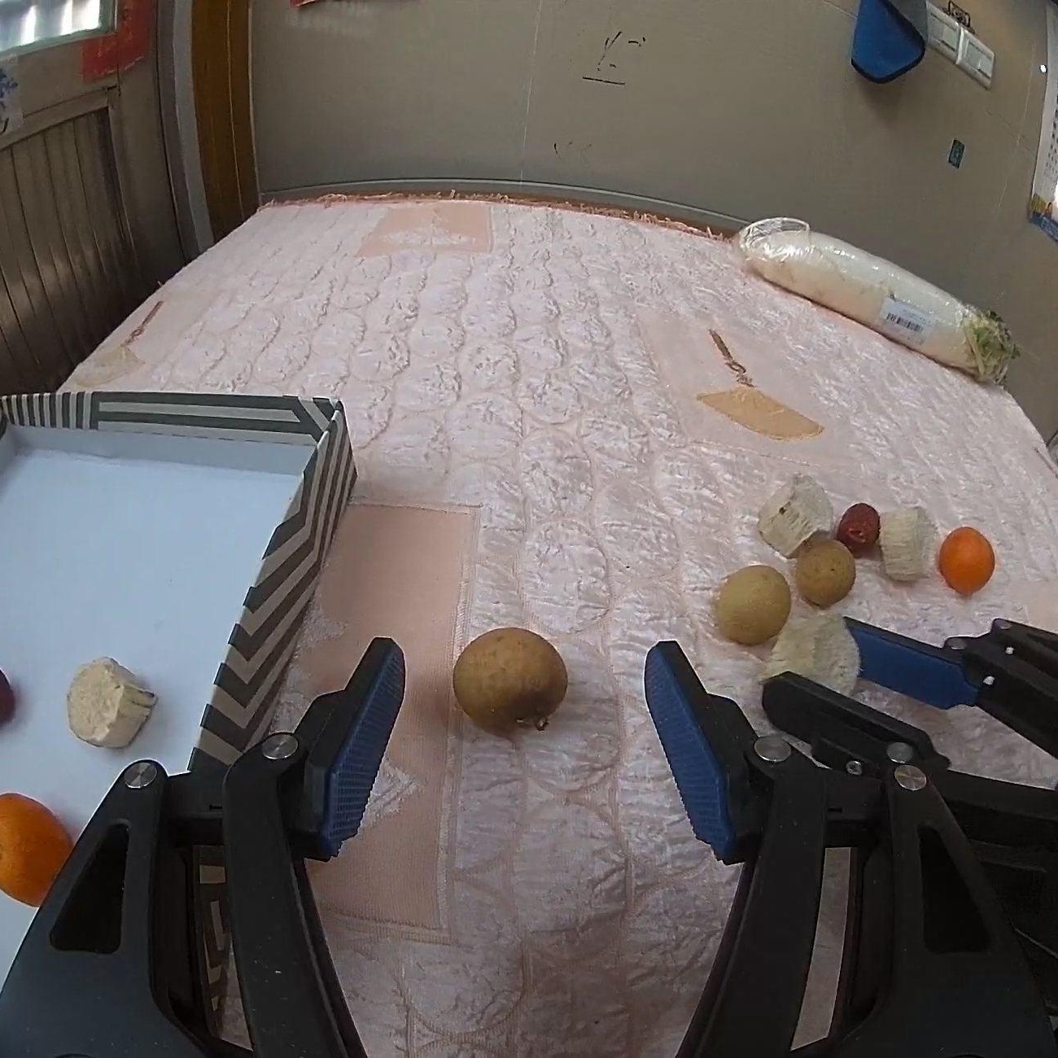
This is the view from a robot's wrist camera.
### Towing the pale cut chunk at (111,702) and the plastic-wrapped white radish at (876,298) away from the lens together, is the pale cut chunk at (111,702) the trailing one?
Yes.

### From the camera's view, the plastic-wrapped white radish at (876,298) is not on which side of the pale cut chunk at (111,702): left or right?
Left.

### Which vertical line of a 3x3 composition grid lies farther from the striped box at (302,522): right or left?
Right.

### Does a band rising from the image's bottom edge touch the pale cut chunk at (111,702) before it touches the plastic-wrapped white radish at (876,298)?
Yes.

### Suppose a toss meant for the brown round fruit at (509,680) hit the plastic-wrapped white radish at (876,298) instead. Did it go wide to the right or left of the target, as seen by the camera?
Right.

